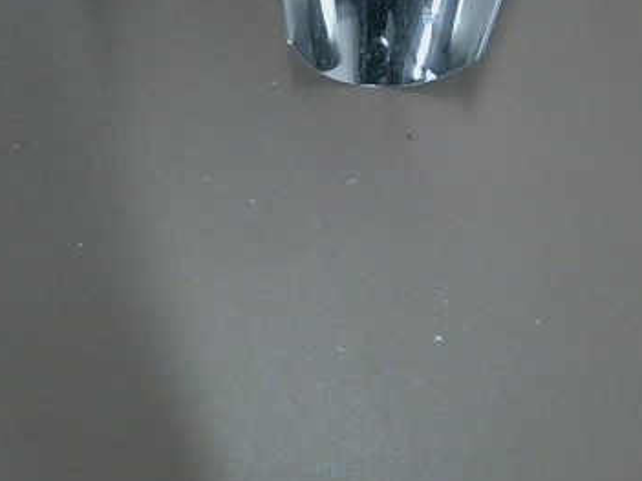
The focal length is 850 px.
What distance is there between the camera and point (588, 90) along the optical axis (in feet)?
1.05

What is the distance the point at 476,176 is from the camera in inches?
12.77

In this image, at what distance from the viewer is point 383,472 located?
34.3 centimetres

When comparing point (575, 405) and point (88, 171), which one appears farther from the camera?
point (575, 405)

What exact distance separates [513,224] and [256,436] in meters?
0.13

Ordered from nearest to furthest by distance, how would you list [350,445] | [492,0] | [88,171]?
[492,0] → [88,171] → [350,445]

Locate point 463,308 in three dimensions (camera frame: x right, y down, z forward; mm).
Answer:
(55, 26, 333)

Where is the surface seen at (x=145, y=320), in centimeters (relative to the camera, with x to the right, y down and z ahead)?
(-6.8, 3.1, 32.6)

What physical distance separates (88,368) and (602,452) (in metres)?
0.21

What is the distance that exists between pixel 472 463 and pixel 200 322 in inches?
4.80

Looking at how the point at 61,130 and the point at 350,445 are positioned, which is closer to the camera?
the point at 61,130

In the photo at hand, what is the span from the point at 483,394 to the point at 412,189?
0.09m

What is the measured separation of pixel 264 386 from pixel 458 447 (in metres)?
0.08

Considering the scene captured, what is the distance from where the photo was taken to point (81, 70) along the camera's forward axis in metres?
0.31

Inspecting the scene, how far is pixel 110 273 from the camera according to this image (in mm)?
321

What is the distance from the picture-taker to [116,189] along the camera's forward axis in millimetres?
316

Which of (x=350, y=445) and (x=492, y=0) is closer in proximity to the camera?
(x=492, y=0)

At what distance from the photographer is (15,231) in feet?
1.04

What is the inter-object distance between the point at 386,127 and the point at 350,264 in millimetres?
54

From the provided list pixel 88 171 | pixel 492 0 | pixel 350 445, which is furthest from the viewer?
pixel 350 445

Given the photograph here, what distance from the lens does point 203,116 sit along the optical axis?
12.33 inches

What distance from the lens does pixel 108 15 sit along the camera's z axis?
0.30 metres

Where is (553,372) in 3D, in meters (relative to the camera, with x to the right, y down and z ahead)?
(0.091, 0.051, 0.340)
